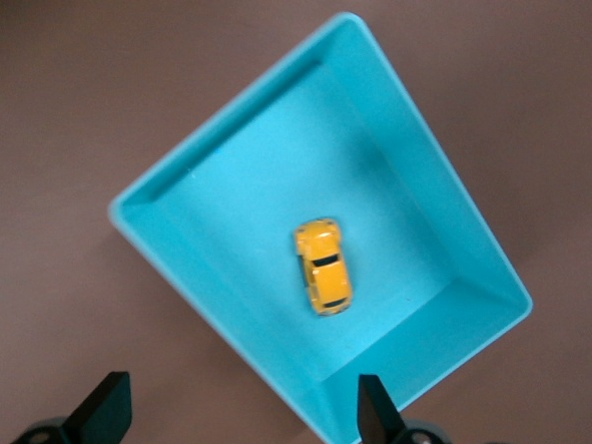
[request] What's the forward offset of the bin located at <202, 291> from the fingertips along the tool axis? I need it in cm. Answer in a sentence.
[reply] The remaining forward travel before the fingers are even with the bin located at <202, 291> is 19.1 cm.
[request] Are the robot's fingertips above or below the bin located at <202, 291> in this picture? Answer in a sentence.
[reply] In the picture, the robot's fingertips are below the bin located at <202, 291>.
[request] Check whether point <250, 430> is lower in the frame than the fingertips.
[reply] Yes.
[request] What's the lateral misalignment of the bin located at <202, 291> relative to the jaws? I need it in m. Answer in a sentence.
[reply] With respect to the gripper tips, the lateral displacement of the bin located at <202, 291> is 0.052 m left.
